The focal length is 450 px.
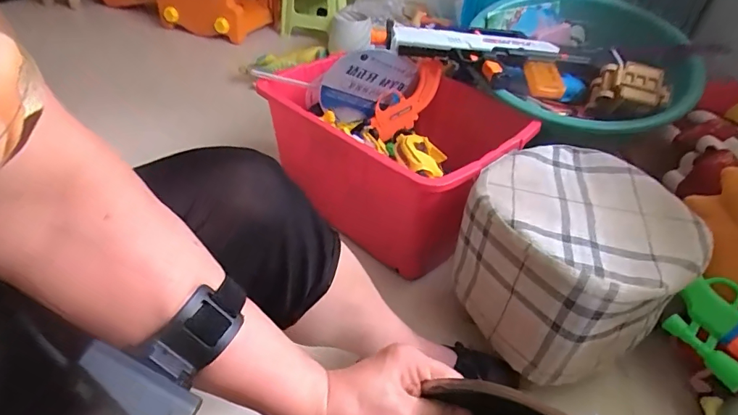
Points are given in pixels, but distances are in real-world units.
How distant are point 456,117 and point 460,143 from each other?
55mm

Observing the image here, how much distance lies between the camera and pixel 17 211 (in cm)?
22.5

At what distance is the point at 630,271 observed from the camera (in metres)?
0.513

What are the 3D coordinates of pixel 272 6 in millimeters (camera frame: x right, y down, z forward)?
(-378, -783, 1759)

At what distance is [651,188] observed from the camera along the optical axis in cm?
62.1

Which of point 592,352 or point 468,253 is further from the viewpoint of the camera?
point 468,253

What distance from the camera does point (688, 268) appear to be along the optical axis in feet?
1.744

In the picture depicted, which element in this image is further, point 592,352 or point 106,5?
point 106,5

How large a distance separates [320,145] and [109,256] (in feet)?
1.880

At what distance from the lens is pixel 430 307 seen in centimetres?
85.5

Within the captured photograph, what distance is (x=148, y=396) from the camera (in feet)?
0.826

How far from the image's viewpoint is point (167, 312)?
26.7 centimetres

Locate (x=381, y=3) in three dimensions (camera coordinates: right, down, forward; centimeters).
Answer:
(4.3, -69.3, 153.0)

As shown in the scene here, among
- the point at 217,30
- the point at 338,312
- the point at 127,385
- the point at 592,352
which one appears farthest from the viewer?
the point at 217,30

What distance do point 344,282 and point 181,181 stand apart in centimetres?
20.2

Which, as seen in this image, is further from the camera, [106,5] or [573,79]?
[106,5]

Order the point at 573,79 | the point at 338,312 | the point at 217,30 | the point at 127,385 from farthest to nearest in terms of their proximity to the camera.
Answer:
the point at 217,30 > the point at 573,79 > the point at 338,312 > the point at 127,385

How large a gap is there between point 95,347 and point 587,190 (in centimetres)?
60.7

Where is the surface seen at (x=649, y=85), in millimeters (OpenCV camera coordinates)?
(476, -206, 764)

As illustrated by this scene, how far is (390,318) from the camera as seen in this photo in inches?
23.76

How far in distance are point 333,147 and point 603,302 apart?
480mm

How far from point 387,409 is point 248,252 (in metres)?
0.184

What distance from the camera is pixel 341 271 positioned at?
0.485m
